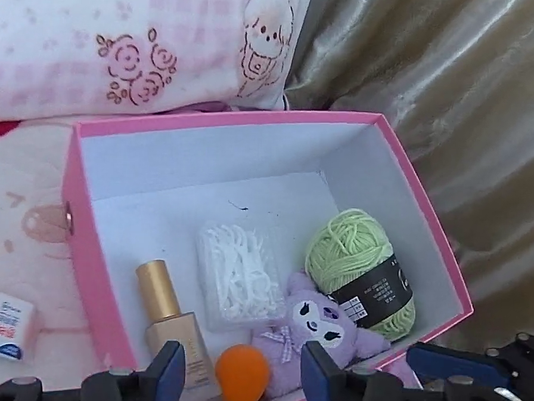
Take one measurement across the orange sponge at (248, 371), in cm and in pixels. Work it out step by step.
Actual size ~ 3.9 cm
Endpoints: (222, 390), (266, 360)
Size in the image = sqrt((266 - 222)**2 + (390 - 360)**2) = 53 px
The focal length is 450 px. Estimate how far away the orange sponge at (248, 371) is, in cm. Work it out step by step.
Distance = focal length * actual size / size in the image = 450 * 3.9 / 53 = 33.1 cm
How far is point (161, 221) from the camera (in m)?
0.380
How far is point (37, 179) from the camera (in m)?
0.343
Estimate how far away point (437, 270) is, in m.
0.376
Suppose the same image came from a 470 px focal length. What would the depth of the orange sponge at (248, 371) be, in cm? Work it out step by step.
Distance = focal length * actual size / size in the image = 470 * 3.9 / 53 = 34.6 cm
